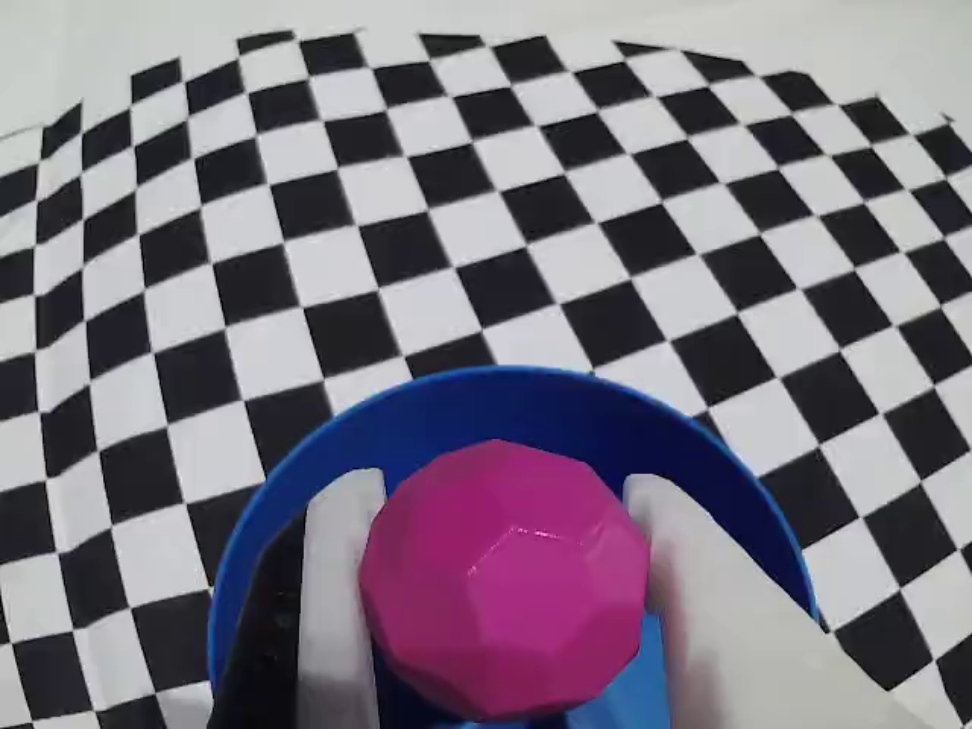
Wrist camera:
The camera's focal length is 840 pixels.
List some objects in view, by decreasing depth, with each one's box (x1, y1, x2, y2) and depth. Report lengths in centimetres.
black and white checkered cloth: [0, 33, 972, 729]; 20.1 cm
blue bowl: [208, 368, 817, 688]; 15.6 cm

